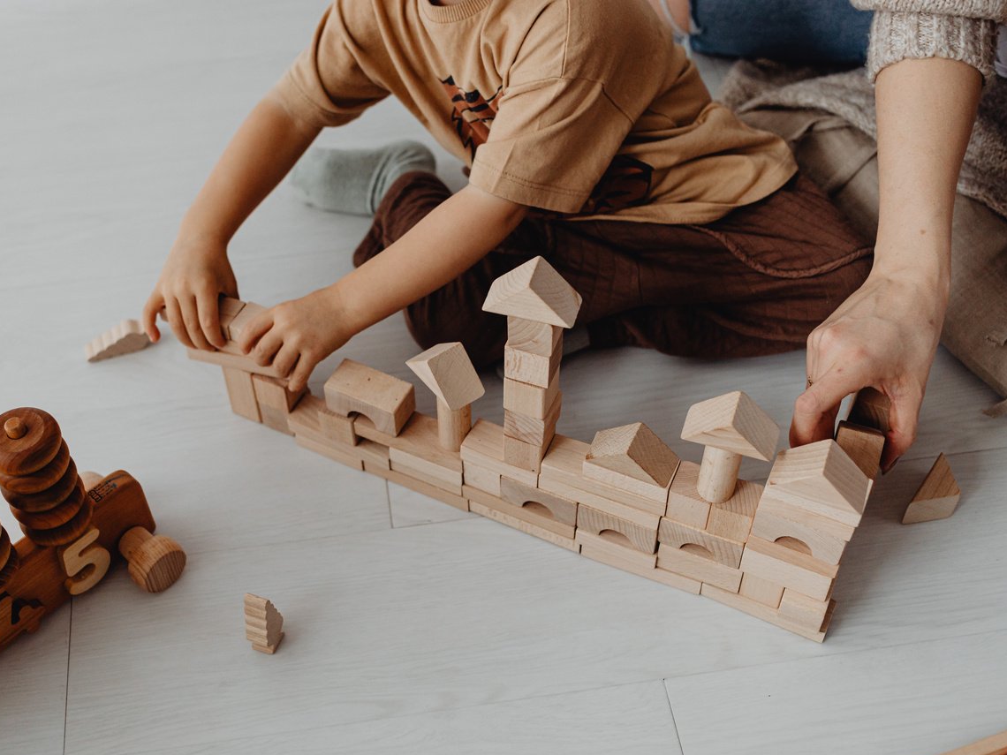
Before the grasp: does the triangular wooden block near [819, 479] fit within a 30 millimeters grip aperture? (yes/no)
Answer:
no
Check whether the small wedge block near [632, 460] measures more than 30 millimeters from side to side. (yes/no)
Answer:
yes
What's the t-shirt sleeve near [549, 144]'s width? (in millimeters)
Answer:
112 millimeters
